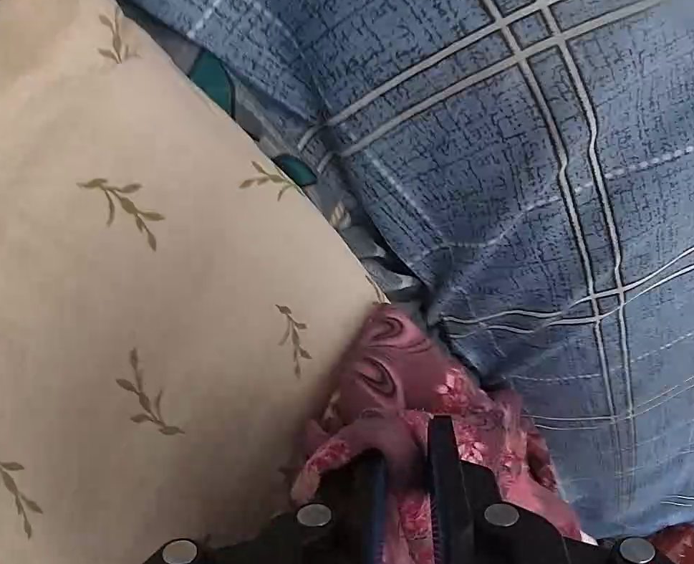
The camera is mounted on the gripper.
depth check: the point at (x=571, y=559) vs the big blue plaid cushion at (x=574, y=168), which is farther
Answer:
The big blue plaid cushion at (x=574, y=168).
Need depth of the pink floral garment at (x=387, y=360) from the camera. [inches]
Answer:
6.2 inches.
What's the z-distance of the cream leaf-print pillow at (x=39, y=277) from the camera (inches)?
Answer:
3.4 inches.
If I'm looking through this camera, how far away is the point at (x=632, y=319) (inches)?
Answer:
8.3 inches.
